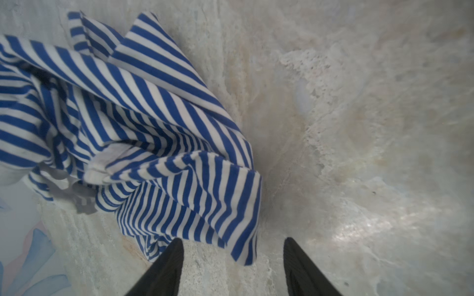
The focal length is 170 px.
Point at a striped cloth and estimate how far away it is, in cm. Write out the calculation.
Pixel: (111, 111)
Endpoints: (130, 235), (131, 29)
Span in pixels = sqrt((131 - 130)**2 + (235 - 29)**2) = 206 px
Actual span ~ 16.0 cm
Depth = focal length * actual span / span in pixels = 170 * 16.0 / 206 = 13.2 cm
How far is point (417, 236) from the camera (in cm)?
9.1
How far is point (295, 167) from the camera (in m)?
0.111
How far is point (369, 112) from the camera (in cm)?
9.1
